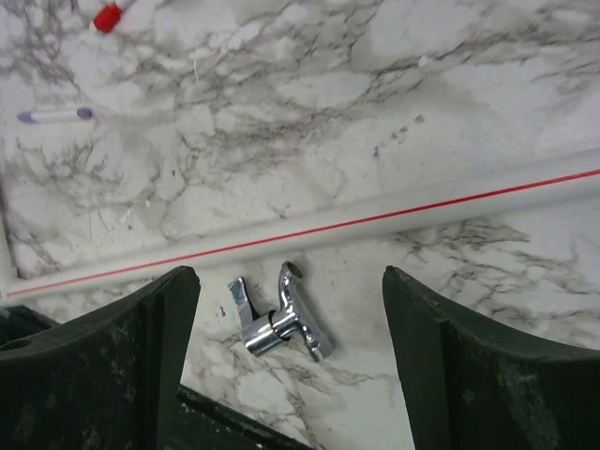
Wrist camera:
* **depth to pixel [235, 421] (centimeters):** 34.6
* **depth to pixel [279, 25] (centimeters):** 28.0
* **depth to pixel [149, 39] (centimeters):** 34.0
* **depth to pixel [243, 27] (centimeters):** 29.4
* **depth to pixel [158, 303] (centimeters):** 10.9
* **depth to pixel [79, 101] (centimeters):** 39.4
